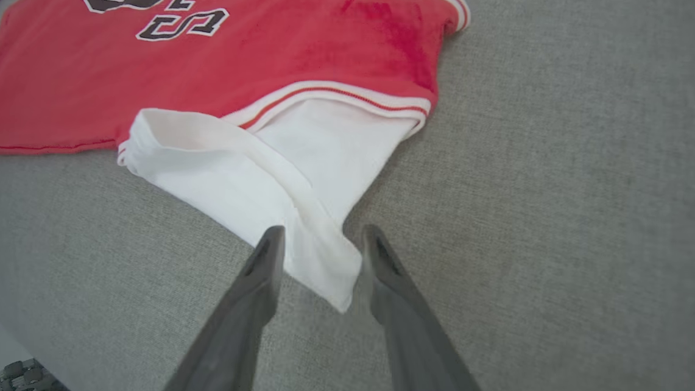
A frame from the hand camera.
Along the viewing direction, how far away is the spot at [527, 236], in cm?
It's about 12 cm away.
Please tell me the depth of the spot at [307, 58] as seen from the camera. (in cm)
I'd say 16 cm.
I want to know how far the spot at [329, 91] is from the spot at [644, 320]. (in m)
About 0.15 m apart.
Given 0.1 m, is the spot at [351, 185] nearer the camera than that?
Nope
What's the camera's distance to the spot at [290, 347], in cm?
Approximately 13 cm.
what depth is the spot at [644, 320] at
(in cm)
That's 10 cm.
